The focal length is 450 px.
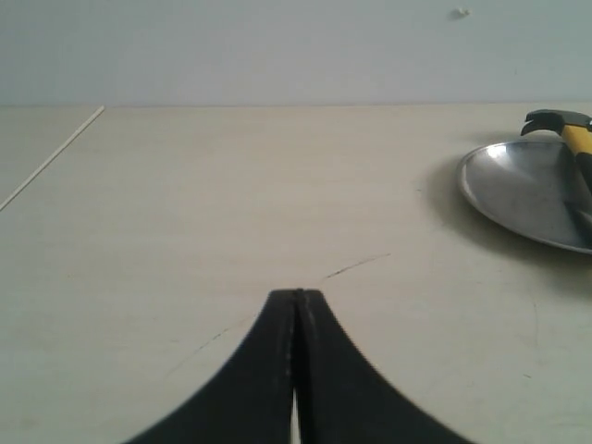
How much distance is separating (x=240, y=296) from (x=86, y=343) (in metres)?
0.116

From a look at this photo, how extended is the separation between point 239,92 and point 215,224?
0.297 m

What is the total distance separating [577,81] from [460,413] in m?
0.557

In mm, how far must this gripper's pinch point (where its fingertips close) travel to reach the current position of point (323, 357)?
37

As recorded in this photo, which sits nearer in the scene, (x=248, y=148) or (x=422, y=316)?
(x=422, y=316)

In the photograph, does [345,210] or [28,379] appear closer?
[28,379]

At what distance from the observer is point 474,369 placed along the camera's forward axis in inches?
11.84

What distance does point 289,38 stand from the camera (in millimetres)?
630

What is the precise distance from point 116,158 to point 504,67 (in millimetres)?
536

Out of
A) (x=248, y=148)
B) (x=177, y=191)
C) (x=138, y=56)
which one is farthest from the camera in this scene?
(x=138, y=56)

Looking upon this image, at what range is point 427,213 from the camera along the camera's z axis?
44.6cm

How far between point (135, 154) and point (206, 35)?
0.643 ft

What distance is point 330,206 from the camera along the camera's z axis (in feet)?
1.518

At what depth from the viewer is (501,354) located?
0.309 meters

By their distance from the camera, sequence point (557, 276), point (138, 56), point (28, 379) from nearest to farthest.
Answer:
point (28, 379) → point (557, 276) → point (138, 56)

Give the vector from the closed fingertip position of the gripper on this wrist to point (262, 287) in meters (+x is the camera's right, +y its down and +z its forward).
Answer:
(-0.028, 0.038, 0.253)

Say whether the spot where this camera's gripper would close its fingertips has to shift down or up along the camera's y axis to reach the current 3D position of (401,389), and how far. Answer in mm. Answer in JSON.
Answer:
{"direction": "down", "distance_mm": 88}

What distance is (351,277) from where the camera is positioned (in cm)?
37.7

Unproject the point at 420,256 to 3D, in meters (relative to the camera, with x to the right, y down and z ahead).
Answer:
(0.109, 0.048, 0.394)

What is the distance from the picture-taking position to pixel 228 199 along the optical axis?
48.2 cm

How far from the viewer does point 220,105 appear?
27.37 inches

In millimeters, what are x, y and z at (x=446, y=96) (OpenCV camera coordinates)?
(221, -153, 667)

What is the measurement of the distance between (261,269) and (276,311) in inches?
11.47

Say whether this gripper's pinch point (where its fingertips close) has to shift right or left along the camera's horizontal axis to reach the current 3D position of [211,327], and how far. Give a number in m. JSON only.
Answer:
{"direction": "left", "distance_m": 0.063}

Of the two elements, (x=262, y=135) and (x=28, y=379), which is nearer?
(x=28, y=379)

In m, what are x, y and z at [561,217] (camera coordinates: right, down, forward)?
(0.248, 0.015, 0.427)

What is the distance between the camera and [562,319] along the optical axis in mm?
330
